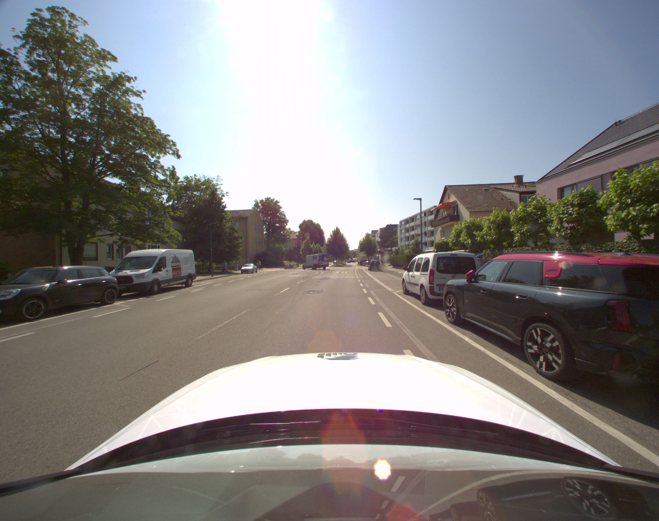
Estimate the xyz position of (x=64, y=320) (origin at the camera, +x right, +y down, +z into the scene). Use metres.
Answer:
(-7.74, 1.74, 7.08)

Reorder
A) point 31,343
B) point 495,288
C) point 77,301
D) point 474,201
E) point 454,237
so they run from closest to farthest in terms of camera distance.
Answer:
point 495,288 → point 31,343 → point 77,301 → point 454,237 → point 474,201

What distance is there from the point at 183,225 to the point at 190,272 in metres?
25.0

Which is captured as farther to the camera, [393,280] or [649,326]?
[393,280]

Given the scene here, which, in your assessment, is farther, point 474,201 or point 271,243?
point 271,243

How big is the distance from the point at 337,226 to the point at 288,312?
5618cm

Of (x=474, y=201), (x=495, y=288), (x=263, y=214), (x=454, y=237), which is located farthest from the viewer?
(x=263, y=214)

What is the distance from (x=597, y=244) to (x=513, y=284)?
21.4ft

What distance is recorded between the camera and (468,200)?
30.8 m

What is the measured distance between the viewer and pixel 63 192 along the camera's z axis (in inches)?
623

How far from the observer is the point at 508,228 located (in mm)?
12283

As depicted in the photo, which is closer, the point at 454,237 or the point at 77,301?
the point at 77,301

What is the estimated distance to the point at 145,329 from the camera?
573 cm

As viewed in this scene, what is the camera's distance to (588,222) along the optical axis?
7.88 meters

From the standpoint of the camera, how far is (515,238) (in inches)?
447

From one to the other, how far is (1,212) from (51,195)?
4.53m

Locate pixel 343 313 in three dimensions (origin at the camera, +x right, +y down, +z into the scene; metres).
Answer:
(0.28, 1.54, 7.09)

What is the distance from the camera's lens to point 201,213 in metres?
36.3

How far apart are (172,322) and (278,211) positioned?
69454 millimetres

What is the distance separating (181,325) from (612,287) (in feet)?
25.2

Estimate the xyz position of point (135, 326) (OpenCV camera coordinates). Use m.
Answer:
(-4.88, 1.63, 6.07)

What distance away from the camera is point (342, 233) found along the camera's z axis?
208ft

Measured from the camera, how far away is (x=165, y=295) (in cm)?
1191
